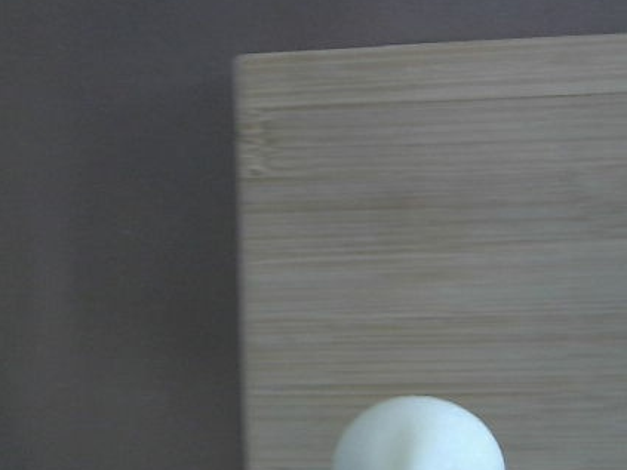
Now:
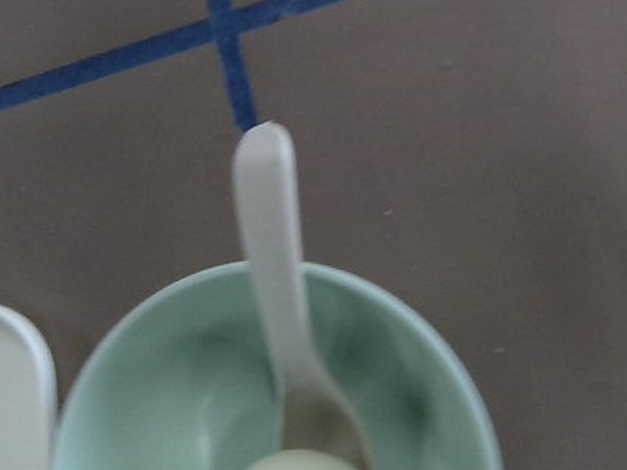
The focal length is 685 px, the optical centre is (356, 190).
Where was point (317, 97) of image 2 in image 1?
out of view
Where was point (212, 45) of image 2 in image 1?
out of view
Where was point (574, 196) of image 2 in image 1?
out of view
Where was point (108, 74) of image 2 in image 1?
out of view
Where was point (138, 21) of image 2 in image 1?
out of view
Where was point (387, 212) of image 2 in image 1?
out of view
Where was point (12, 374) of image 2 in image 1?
out of view
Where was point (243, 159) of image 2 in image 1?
out of view
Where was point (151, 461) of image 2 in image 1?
out of view
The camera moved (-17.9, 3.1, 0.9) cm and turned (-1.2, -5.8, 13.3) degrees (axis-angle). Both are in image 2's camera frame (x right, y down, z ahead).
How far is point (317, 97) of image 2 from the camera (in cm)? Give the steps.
Same point in image 1: out of view, so can't triangulate
Depth by eye ~ 26.1 cm
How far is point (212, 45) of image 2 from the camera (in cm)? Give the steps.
Same point in image 1: out of view, so can't triangulate
Depth by eye ~ 27.0 cm
